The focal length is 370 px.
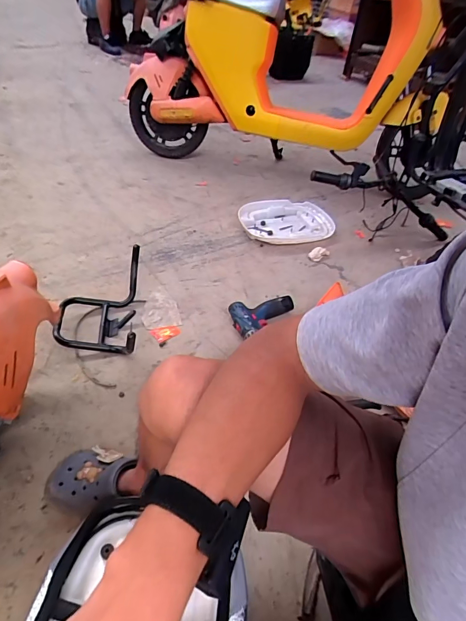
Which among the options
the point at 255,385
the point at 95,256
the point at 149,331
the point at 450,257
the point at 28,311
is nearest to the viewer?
the point at 450,257

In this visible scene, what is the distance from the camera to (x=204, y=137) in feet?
5.800

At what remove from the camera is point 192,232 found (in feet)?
4.348

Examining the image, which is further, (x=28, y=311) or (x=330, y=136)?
(x=330, y=136)

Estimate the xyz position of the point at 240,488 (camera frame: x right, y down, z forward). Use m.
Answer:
(0.006, 0.132, 0.275)

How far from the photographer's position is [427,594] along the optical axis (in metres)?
0.283

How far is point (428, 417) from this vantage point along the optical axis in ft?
0.866

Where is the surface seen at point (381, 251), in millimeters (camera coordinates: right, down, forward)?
(540, -215, 1350)

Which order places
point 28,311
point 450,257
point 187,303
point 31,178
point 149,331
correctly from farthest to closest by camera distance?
1. point 31,178
2. point 187,303
3. point 149,331
4. point 28,311
5. point 450,257

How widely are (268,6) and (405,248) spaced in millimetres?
1035

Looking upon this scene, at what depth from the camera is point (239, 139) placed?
1.959 meters

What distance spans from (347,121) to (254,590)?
1.538 m

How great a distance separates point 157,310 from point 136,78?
1.104 meters

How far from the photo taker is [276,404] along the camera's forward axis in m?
0.299

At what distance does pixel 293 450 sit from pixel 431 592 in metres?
0.144

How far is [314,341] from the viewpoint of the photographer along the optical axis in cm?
30.1

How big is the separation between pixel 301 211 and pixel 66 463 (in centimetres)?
116.9

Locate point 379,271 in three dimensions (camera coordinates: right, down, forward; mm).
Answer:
(504, -133, 1279)

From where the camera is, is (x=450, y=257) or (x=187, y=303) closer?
(x=450, y=257)

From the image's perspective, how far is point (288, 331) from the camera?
0.329 metres

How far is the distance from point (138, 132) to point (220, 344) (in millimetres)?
1246

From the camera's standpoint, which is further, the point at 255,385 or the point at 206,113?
the point at 206,113

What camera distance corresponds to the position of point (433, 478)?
0.935 feet
